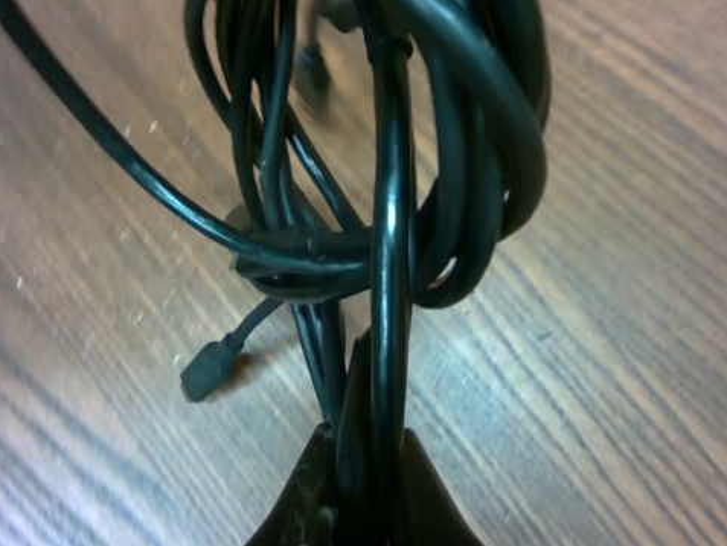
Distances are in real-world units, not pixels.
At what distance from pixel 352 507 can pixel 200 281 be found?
0.478ft

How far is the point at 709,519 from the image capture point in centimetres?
17.5

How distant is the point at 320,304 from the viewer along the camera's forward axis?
0.12 metres

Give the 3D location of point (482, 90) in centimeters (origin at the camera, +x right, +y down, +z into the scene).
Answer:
(1.5, -2.3, 6.3)

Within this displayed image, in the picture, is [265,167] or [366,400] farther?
[265,167]

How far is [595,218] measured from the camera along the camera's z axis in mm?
204

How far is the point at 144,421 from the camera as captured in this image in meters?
0.18

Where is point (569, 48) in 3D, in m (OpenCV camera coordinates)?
(0.096, -0.104, 0.224)

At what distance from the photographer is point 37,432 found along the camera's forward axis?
18.2cm

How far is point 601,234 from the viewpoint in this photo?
202 millimetres

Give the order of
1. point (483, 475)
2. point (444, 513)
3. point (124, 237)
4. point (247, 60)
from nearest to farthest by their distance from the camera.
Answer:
point (444, 513), point (247, 60), point (483, 475), point (124, 237)

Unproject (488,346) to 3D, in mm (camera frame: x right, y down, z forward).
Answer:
(49, 29, 190)

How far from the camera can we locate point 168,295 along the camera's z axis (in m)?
0.20

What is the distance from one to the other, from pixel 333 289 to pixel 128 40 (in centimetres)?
18.6

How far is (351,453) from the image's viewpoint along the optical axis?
7.5 cm

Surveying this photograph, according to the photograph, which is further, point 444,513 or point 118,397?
point 118,397

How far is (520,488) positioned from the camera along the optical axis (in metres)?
0.18

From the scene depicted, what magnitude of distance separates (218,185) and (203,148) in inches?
0.72

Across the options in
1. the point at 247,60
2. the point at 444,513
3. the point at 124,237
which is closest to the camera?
the point at 444,513

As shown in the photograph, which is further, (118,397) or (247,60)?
(118,397)

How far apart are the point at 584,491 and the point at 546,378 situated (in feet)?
0.14

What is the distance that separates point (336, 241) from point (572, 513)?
143 mm

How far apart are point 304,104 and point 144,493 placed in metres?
0.16
